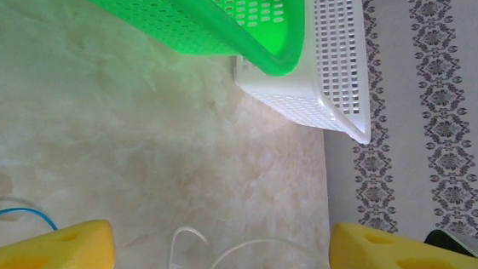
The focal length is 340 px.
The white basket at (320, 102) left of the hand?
no
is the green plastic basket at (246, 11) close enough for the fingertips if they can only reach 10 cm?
no
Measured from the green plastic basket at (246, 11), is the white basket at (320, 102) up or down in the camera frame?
down
